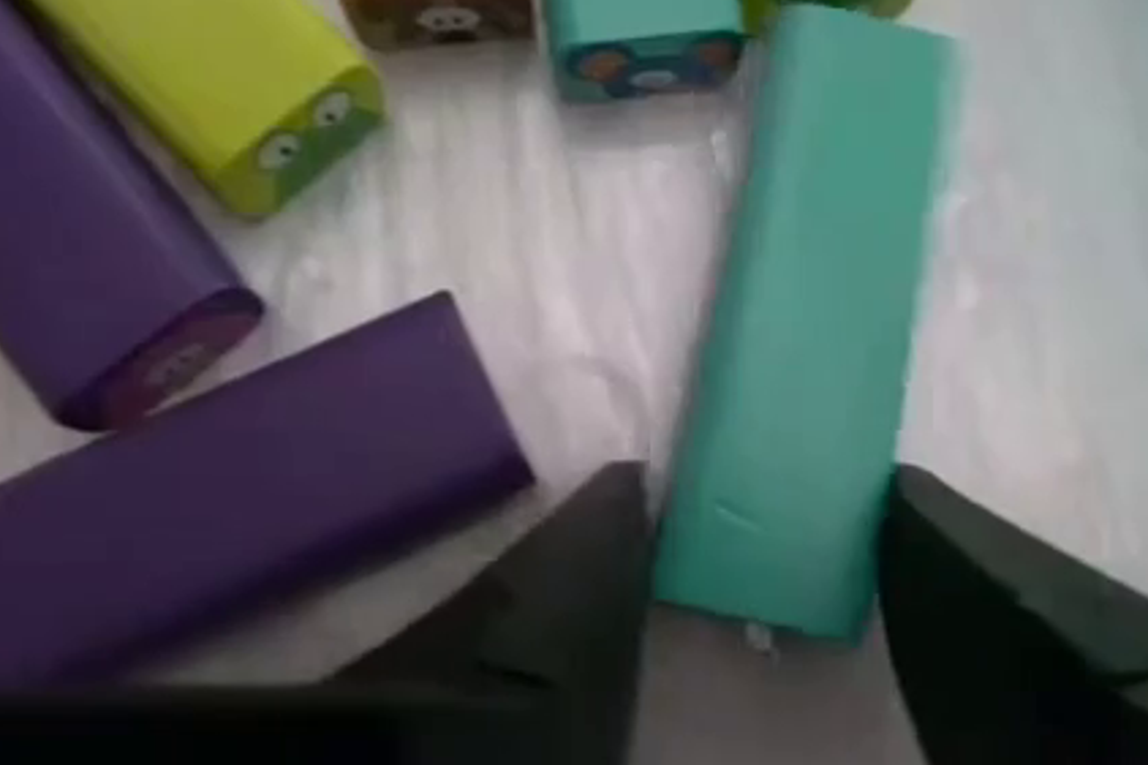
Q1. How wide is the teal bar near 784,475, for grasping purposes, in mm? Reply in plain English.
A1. Best guess: 24 millimetres.

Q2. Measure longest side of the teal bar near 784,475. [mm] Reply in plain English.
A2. close to 76 millimetres

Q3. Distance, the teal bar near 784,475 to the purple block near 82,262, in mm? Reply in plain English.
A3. Somewhere around 84 millimetres.

